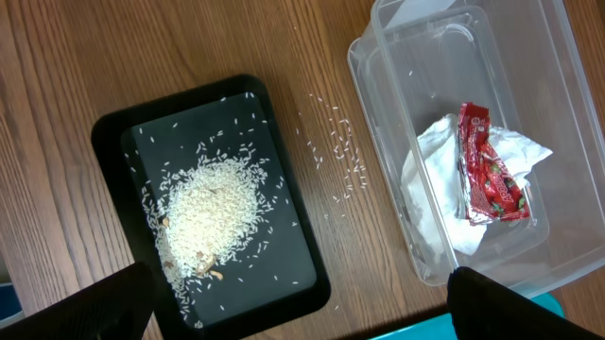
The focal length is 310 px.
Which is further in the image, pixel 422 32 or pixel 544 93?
pixel 422 32

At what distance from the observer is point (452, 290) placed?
9.4 cm

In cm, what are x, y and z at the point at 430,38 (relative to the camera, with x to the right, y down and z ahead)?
(15.8, -16.7, 38.1)

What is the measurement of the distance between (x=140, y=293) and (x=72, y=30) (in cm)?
38.4

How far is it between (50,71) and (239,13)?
0.726ft

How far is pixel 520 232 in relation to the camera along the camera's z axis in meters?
0.399

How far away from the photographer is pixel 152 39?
351 mm

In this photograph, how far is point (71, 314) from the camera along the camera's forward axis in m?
0.062

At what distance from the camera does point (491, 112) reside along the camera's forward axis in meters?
0.393

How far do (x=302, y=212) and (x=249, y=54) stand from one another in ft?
0.649

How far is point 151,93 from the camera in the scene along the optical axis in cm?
35.2

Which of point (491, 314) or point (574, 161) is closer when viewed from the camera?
point (491, 314)

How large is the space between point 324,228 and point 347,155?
93mm

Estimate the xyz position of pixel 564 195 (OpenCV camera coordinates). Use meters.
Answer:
(0.303, 0.027, 0.352)

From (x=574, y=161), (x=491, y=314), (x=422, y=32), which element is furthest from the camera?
(x=422, y=32)

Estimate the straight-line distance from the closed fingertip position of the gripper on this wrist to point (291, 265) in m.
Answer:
0.288

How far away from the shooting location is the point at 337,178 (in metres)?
0.377

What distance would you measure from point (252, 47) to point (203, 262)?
0.851 ft

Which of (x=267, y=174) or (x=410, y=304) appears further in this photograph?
(x=410, y=304)

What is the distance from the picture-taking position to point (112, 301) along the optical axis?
0.074 metres

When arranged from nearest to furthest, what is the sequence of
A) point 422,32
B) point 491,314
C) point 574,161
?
point 491,314
point 574,161
point 422,32

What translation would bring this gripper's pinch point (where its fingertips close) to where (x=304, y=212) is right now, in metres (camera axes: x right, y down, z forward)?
(0.002, 0.016, 0.274)

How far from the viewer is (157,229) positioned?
352 millimetres

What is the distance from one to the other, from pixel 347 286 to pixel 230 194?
0.184 m

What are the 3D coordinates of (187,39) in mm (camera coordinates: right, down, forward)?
(-135, -154, 355)

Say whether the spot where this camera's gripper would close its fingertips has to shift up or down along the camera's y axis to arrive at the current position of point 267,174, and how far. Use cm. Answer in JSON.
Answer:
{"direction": "up", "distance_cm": 3.0}

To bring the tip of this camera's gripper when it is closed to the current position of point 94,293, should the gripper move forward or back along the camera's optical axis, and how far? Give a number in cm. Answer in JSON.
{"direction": "back", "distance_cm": 2.5}
